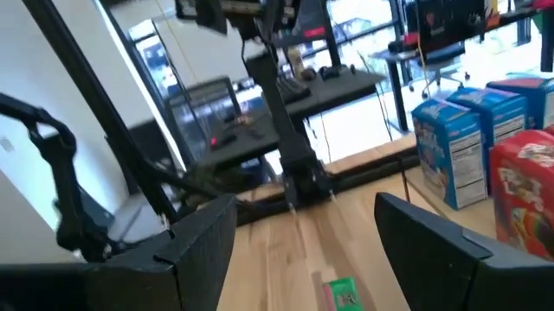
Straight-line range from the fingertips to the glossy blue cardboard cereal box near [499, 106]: 0.304 meters.
